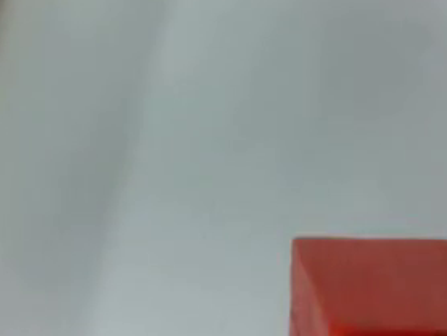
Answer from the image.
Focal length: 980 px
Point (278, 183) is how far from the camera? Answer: The camera is 29.2 centimeters from point (278, 183).
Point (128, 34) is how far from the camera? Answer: The camera is 29.3 centimeters from point (128, 34).
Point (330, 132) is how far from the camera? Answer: The camera is 29.4 centimeters from point (330, 132).
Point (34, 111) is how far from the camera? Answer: The camera is 29.0 centimeters from point (34, 111).
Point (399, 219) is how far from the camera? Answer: The camera is 29.3 centimeters from point (399, 219).
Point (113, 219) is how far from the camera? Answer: The camera is 28.8 centimeters from point (113, 219).
